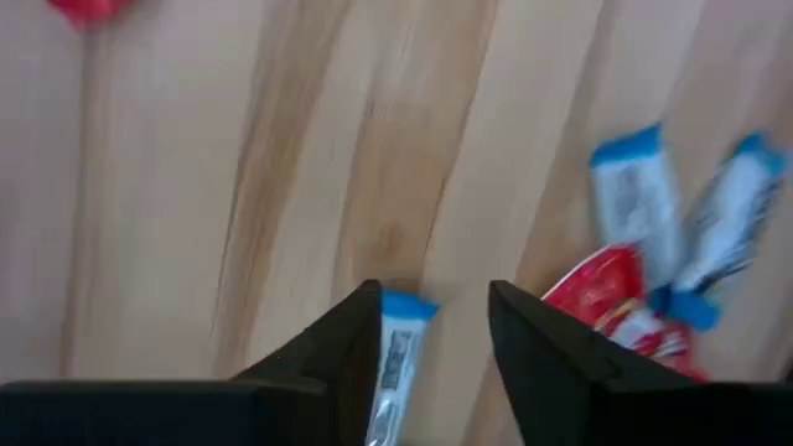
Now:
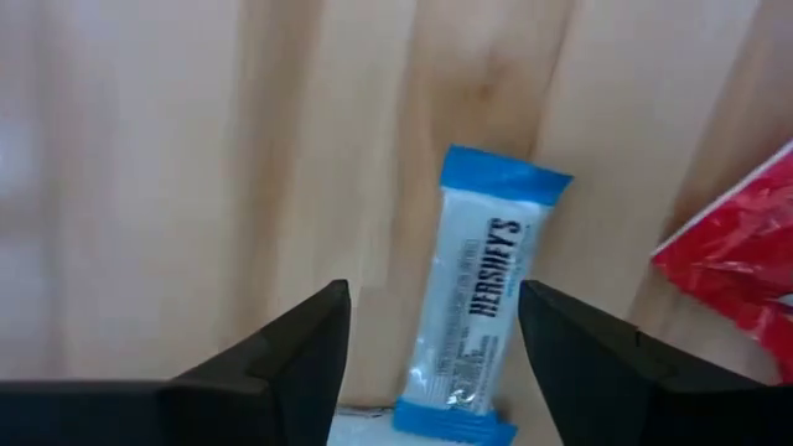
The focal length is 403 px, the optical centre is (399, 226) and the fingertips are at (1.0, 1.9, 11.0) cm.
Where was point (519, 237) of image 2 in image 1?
[410, 342]
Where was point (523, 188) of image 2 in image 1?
[412, 314]
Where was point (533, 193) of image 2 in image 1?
[418, 316]
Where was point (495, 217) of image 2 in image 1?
[397, 329]
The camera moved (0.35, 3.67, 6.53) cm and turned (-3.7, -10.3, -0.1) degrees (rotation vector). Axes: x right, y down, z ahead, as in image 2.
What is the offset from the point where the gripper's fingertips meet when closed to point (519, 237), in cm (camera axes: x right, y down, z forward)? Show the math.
Same point in image 1: (410, 342)
Lens distortion: small
Corrected for the turn = (410, 342) rotated by (3.7, 10.3, 0.1) degrees = (483, 316)
Shift in y = 316 − 237 = 79 px
Pixels from centre = 316 − 226 = 90 px
Depth = (focal length × move down − pixels from centre × move ahead) ÷ shift = (403 × 3.67 − 90 × 6.53) ÷ 79 = (1479.01 − 587.7) ÷ 79 = 891.31 ÷ 79 = 11.3 cm
Right of the camera = (x − centre x) × depth ÷ focal length = (519 − 399) × 11.3 ÷ 403 = 3.4 cm
Down from the camera = (y − centre y) × depth ÷ focal length = (237 − 226) × 11.3 ÷ 403 = 0.3 cm
Offset = (right, down, depth) − fingertips = (3.4, 0.3, 11.3) − (1.0, 1.9, 11.0) = (2.4, -1.6, 0.3) cm
Would closing now pinch that exact spot? maybe
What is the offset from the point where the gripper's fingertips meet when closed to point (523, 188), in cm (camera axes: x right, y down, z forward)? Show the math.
Same point in image 1: (412, 314)
Lens distortion: small
Corrected for the turn = (412, 314) rotated by (3.7, 10.3, 0.1) degrees = (485, 289)
Shift in y = 289 − 188 = 101 px
Pixels from centre = 289 − 226 = 63 px
Depth = (focal length × move down − pixels from centre × move ahead) ÷ shift = (403 × 3.67 − 63 × 6.53) ÷ 101 = (1479.01 − 411.39) ÷ 101 = 1067.62 ÷ 101 = 10.6 cm
Right of the camera = (x − centre x) × depth ÷ focal length = (523 − 399) × 10.6 ÷ 403 = 3.3 cm
Down from the camera = (y − centre y) × depth ÷ focal length = (188 − 226) × 10.6 ÷ 403 = -1.0 cm
Offset = (right, down, depth) − fingertips = (3.3, -1.0, 10.6) − (1.0, 1.9, 11.0) = (2.3, -2.9, -0.4) cm
Would closing now pinch that exact spot? no
